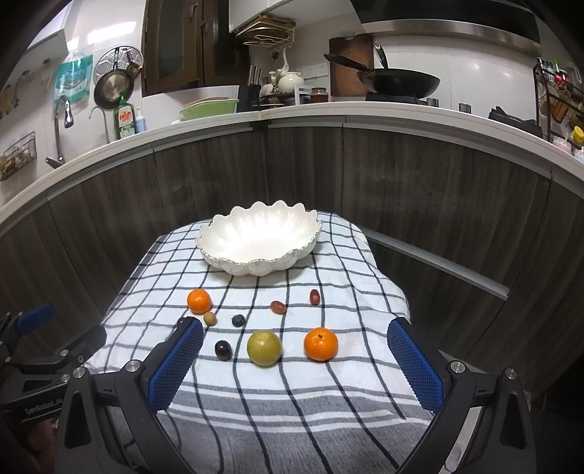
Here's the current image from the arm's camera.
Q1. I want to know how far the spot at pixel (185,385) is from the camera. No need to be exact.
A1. Looks like 0.24 meters.

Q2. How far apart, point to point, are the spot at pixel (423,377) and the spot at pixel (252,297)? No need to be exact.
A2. I get 0.36 meters.

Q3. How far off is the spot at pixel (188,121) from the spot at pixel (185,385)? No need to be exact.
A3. Somewhere around 0.72 meters.

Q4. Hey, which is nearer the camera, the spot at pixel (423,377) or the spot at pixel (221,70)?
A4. Pretty sure it's the spot at pixel (423,377).

